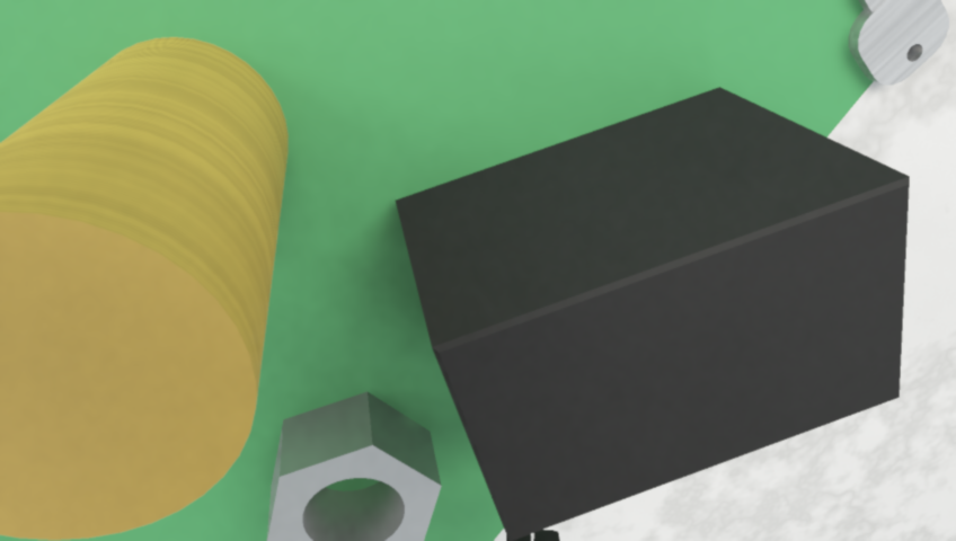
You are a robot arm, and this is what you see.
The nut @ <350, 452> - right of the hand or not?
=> Nope
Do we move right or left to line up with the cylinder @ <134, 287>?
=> Left
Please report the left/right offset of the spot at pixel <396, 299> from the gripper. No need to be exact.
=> 3 centimetres left
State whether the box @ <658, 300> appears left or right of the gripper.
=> Right
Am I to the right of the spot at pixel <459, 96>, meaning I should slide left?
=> Yep
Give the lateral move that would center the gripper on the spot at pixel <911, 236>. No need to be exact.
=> 10 centimetres right
